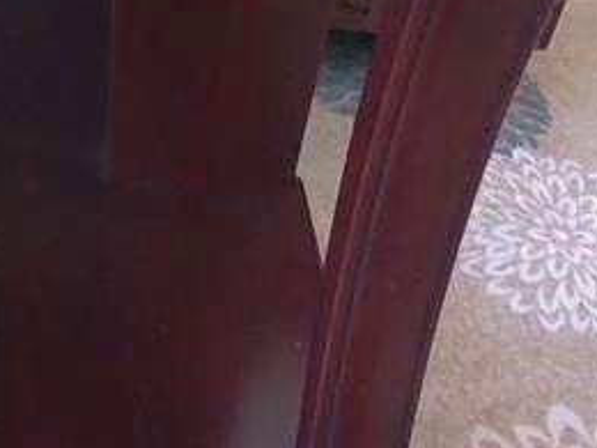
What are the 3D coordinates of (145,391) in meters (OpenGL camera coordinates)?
(-0.117, -0.131, -0.706)

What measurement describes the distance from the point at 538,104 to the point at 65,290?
78.2cm

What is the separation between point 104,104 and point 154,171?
79 millimetres

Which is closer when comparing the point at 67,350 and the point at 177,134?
the point at 67,350

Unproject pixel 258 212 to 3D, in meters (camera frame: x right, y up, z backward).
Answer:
(-0.036, 0.009, -0.884)

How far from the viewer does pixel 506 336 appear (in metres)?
0.927

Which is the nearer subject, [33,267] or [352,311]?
[352,311]

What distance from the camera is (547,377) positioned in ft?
2.935

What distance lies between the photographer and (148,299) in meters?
0.776

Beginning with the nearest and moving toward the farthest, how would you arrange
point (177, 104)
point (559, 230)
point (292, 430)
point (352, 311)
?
point (352, 311) → point (292, 430) → point (177, 104) → point (559, 230)

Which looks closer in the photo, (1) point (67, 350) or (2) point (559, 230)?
(1) point (67, 350)

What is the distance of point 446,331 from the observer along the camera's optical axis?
91.6cm

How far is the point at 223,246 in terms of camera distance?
2.757ft

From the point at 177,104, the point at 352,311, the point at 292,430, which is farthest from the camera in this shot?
the point at 177,104

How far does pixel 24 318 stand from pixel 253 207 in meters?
0.247

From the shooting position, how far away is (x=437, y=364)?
2.892ft

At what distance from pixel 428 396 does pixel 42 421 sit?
1.175 feet

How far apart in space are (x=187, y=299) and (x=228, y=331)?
0.048 m

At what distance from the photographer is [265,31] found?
0.810 meters

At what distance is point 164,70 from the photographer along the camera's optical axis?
2.681ft

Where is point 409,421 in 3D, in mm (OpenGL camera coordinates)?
(71, -127, -565)

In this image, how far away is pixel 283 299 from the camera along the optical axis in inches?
31.77

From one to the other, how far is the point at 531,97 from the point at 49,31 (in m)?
0.742
